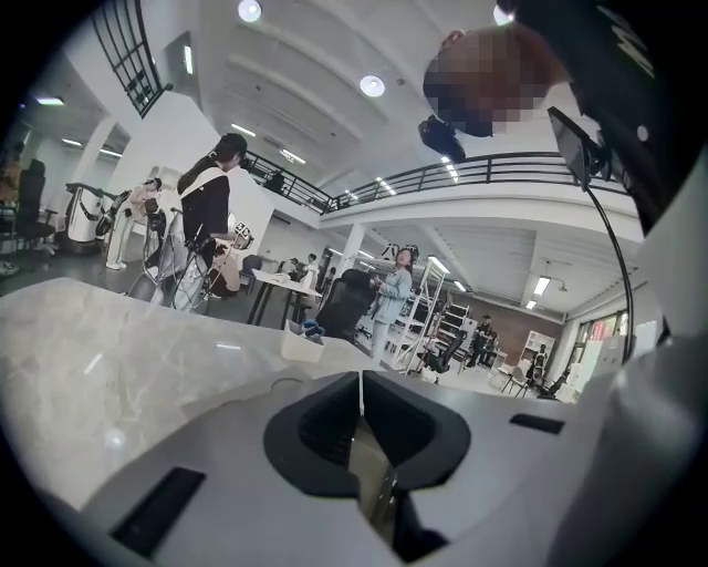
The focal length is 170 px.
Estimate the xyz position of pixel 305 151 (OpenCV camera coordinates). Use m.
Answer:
(-2.171, -5.796, 5.835)

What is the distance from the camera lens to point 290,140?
529.5cm

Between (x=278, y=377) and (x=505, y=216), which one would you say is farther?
(x=505, y=216)

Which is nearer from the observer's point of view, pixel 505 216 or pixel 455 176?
pixel 505 216

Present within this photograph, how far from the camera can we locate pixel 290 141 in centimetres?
535.9

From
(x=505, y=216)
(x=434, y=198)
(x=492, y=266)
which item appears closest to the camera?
(x=505, y=216)

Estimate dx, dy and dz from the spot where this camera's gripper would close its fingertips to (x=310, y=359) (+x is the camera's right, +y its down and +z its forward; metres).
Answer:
(-0.148, 0.168, 0.361)

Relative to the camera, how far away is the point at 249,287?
3.244m

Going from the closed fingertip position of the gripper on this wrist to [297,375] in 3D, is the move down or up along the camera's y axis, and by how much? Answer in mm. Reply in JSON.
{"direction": "down", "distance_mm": 138}

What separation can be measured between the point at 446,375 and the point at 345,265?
11.017 ft

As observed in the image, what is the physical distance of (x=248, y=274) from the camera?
3116mm

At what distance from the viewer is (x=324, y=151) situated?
562.1cm

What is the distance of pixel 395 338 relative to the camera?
98.36 inches

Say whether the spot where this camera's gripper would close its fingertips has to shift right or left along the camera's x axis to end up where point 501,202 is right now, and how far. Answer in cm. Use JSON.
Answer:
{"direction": "right", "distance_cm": 176.2}

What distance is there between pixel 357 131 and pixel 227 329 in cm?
652.1

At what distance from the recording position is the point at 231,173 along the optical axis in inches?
101.58

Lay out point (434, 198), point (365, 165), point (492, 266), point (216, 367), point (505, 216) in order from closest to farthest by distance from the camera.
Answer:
point (216, 367) → point (505, 216) → point (434, 198) → point (492, 266) → point (365, 165)

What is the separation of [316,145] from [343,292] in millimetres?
6972

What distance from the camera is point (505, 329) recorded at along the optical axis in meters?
4.684

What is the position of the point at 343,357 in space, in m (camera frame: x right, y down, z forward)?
(-0.048, 0.262, 0.587)

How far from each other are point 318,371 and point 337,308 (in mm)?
1119

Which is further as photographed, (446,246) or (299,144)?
(299,144)

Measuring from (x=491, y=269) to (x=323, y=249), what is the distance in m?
5.527

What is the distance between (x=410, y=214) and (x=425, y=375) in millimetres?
2491

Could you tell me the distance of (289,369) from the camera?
1.083ft

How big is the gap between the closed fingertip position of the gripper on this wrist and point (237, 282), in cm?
302.5

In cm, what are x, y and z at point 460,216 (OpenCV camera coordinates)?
(139.2, -93.3, 192.3)
